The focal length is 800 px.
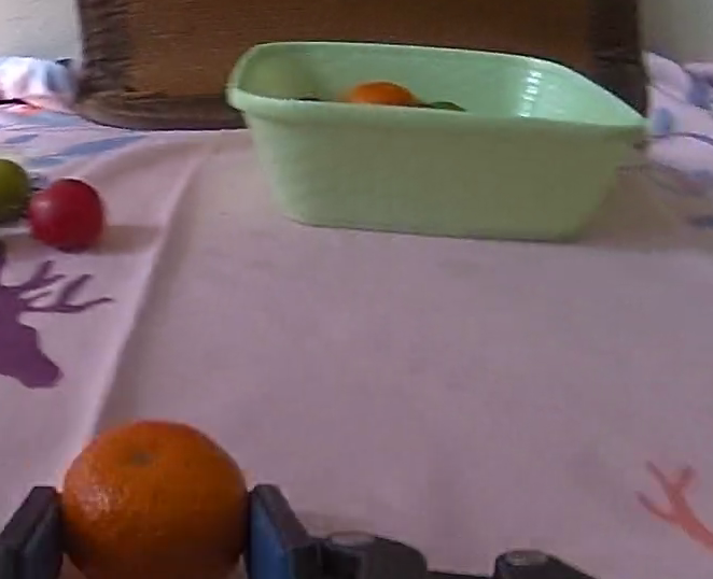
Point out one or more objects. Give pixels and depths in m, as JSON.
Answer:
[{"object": "dimpled mandarin", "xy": [153, 509], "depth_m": 0.114}]

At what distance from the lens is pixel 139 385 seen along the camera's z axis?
21.2 centimetres

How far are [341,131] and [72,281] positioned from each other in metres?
0.109

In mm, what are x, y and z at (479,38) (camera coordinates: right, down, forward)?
(86, -162, 506)

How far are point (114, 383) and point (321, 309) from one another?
0.074 meters

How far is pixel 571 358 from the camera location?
0.793 feet

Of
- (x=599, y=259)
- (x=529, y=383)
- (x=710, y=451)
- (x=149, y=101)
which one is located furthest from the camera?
(x=149, y=101)

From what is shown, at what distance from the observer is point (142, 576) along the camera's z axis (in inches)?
4.47

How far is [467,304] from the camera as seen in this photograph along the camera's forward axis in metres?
0.268

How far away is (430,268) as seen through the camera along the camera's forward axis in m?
0.289

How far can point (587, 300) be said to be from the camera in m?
0.276

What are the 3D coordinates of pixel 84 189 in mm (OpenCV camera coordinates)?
(-99, -37, 281)

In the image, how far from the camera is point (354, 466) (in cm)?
19.2

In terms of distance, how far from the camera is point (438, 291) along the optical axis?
274 mm

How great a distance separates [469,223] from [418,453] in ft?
0.444

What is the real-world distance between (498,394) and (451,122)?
0.105 metres

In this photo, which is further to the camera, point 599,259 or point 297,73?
point 297,73

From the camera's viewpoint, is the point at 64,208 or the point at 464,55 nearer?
the point at 64,208
